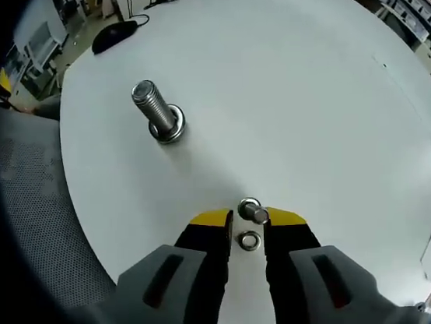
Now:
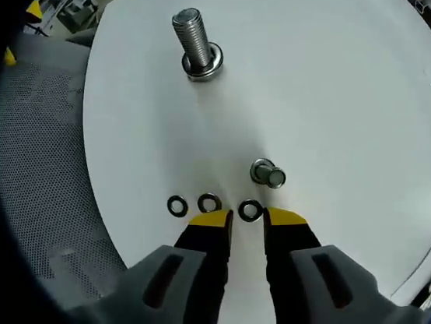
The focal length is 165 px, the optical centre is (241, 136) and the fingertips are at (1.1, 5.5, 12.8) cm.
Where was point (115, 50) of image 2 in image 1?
[83, 121]
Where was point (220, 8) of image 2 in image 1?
[171, 63]
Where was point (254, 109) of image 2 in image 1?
[224, 157]
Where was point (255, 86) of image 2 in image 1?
[220, 135]
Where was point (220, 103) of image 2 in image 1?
[192, 160]
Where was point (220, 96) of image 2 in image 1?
[191, 153]
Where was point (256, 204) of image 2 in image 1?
[254, 234]
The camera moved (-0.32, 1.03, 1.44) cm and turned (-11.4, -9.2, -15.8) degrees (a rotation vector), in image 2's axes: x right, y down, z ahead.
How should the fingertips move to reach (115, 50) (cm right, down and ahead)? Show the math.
Same point in image 1: (83, 121)
Lens distortion: too large to triangulate
Depth ≈ 15.4 cm
Right of the camera ≈ -17.6 cm
Down from the camera ≈ -12.0 cm
Offset = (right, down, depth) - fingertips = (-17.6, -12.0, 15.4) - (1.1, 5.5, 12.8) = (-18.7, -17.5, 2.6) cm
Between the fingers? no
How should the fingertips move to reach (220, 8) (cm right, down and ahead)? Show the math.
Same point in image 1: (171, 63)
Lens distortion: too large to triangulate
Depth ≈ 15.9 cm
Right of the camera ≈ -2.6 cm
Down from the camera ≈ -16.1 cm
Offset = (right, down, depth) - fingertips = (-2.6, -16.1, 15.9) - (1.1, 5.5, 12.8) = (-3.7, -21.6, 3.1) cm
Between the fingers? no
